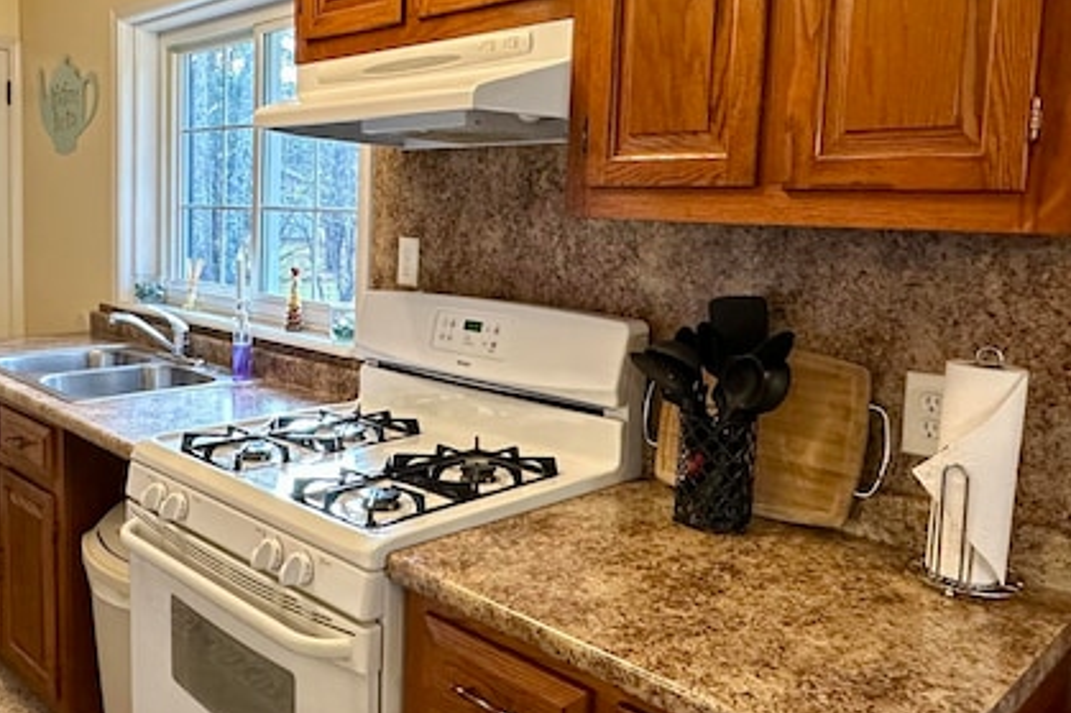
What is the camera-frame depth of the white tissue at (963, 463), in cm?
122.0
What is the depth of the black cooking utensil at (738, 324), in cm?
146.5
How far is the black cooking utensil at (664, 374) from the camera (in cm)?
145.9
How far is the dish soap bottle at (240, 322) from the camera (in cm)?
276.0
